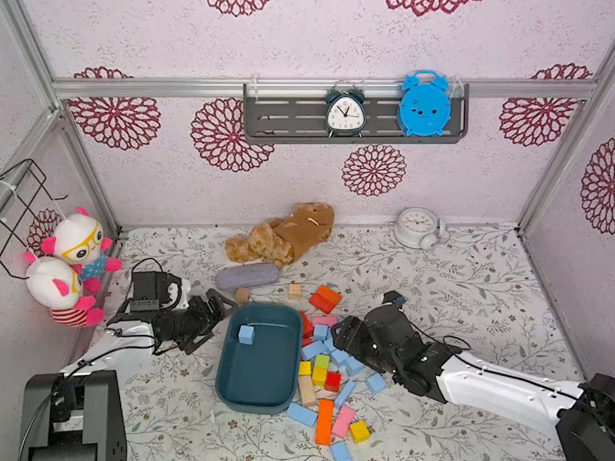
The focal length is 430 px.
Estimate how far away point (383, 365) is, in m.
0.727
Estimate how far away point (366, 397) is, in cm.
91.8
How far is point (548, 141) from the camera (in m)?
1.081
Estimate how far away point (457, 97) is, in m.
0.947
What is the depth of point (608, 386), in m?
0.472
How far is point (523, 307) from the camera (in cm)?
107.1
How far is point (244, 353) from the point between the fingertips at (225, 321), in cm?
10.6
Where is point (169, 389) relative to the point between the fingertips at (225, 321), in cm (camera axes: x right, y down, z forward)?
-12.3, 14.8, 0.9
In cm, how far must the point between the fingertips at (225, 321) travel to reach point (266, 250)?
19.9
